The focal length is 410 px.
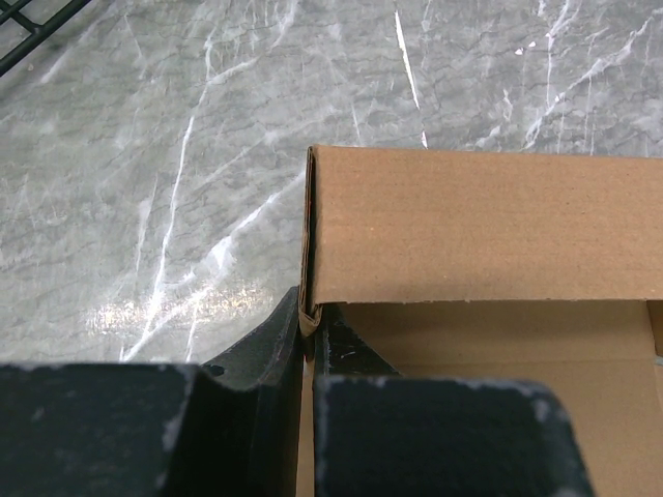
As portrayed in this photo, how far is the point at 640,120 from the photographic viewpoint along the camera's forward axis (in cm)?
23.4

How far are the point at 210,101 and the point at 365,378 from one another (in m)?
0.210

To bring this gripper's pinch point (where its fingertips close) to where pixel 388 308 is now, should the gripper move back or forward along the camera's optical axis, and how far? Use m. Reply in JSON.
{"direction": "forward", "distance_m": 0.044}

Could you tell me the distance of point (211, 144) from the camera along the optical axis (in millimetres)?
207

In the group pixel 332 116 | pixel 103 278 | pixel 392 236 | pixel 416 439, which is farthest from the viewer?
pixel 332 116

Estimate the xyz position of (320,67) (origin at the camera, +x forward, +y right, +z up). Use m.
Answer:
(0.222, -0.005, 0.101)

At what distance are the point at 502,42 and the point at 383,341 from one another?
0.617 feet

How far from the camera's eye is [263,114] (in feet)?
0.700

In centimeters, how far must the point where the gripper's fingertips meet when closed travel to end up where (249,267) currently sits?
5.8

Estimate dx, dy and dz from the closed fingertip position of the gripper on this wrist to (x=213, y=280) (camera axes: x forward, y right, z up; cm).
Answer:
(4.3, -4.9, 0.4)

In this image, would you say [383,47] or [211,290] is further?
[383,47]

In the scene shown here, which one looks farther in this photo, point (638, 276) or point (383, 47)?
point (383, 47)

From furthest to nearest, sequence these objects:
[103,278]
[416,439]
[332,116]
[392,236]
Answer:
[332,116], [103,278], [392,236], [416,439]

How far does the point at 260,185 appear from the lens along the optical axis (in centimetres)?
20.5

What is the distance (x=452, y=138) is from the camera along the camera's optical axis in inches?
8.67

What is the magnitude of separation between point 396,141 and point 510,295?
124 mm

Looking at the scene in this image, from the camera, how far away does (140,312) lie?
0.186m

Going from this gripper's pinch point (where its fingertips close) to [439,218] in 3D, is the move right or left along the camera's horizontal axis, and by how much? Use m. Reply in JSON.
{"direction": "right", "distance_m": 0.039}

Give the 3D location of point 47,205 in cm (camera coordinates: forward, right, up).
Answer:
(19.3, -13.6, 2.2)

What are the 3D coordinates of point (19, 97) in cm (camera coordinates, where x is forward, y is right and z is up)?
(20.3, -15.8, 7.8)

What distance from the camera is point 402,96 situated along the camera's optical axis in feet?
0.731

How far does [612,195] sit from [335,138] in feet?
0.423

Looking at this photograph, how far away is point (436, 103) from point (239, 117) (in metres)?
0.108

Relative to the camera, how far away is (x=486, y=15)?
0.240 meters

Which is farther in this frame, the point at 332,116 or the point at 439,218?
the point at 332,116

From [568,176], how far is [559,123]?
0.388ft

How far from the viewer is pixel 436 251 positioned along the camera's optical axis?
11.9cm
